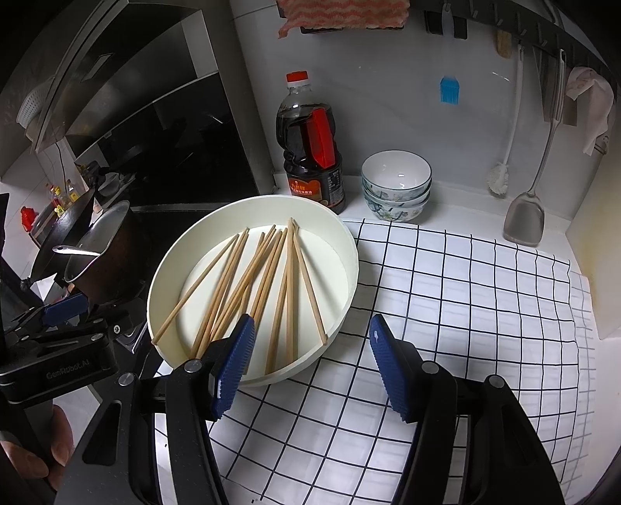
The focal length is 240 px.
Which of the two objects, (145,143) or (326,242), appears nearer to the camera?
(326,242)

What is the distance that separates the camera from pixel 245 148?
390mm

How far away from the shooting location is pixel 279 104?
1.232 ft

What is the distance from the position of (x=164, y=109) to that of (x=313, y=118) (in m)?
0.318

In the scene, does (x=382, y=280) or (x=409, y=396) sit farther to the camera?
(x=382, y=280)

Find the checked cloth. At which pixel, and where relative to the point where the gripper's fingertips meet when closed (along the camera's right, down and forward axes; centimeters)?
(446, 311), offset (18.3, 2.7, 15.7)

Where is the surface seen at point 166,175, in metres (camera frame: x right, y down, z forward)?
(-0.364, -0.224, 0.488)

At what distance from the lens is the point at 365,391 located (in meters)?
0.244

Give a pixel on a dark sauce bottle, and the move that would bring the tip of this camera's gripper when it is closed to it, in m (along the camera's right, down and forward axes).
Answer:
(311, 155), offset (-0.003, -0.209, 0.222)

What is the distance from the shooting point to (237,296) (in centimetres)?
31.3

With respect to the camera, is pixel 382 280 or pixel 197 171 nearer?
pixel 382 280

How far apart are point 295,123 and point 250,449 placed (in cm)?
43.5

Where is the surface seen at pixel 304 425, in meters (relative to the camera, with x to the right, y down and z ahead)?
(-0.008, 0.181, 0.227)

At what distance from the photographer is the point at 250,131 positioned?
392 mm

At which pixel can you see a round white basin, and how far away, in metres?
(338, 241), 0.328 metres

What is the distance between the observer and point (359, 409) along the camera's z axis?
0.758 feet

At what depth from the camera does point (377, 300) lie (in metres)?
0.315

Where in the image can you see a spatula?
(524, 222)

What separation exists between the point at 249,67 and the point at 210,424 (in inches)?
22.61

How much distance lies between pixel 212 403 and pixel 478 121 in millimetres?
477

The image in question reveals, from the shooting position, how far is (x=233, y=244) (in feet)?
1.285
